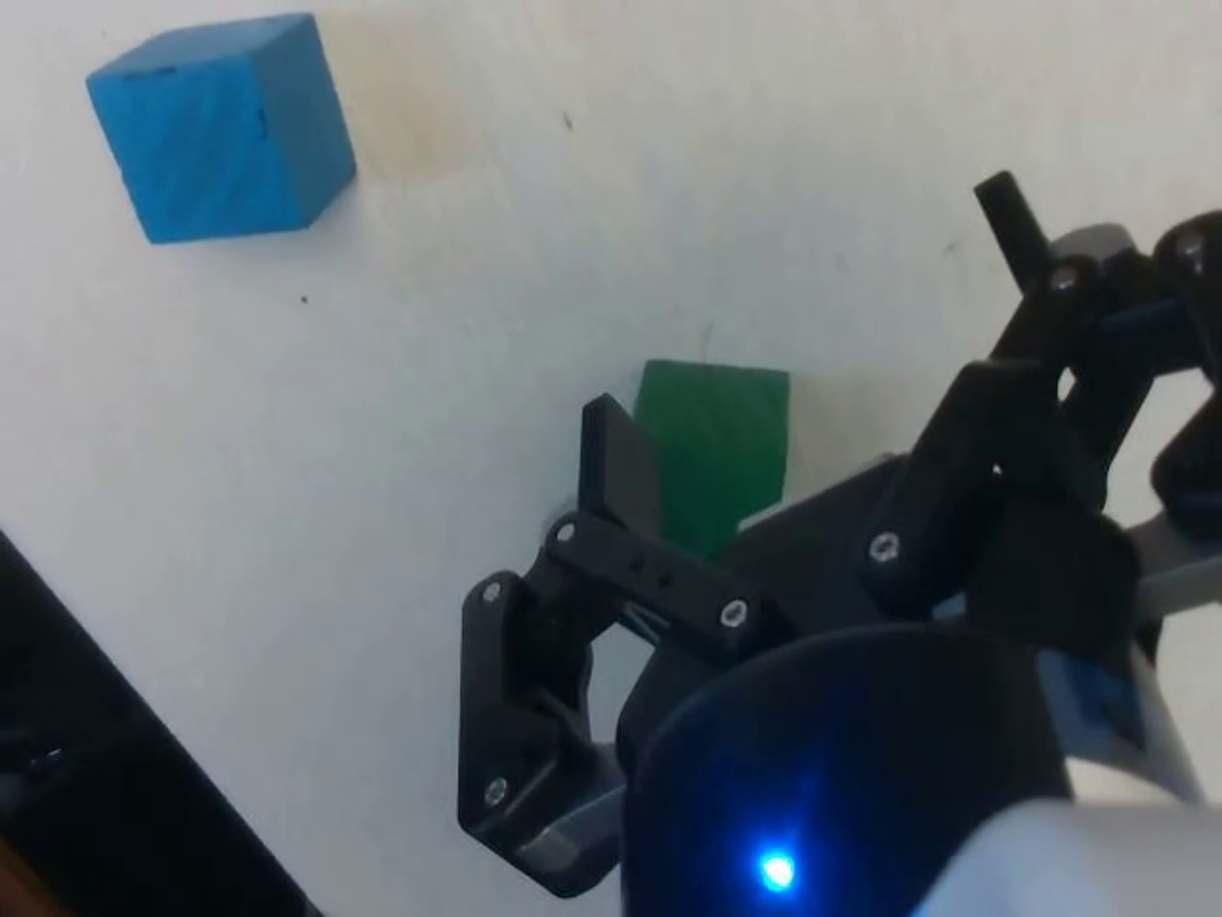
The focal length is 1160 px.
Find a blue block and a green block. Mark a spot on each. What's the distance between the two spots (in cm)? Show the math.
Blue block: at (222, 119), depth ≈ 31.3 cm
Green block: at (715, 421), depth ≈ 36.1 cm
Gap across the image ≈ 15.7 cm
Depth gap = 36.1 - 31.3 = 4.8 cm
Straight-line distance = sqrt(gap across the image^2 + depth gap^2) = sqrt(15.7^2 + 4.8^2) = 16.4 cm
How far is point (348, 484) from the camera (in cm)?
43.9
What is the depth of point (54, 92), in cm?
36.8
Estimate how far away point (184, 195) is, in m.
0.327
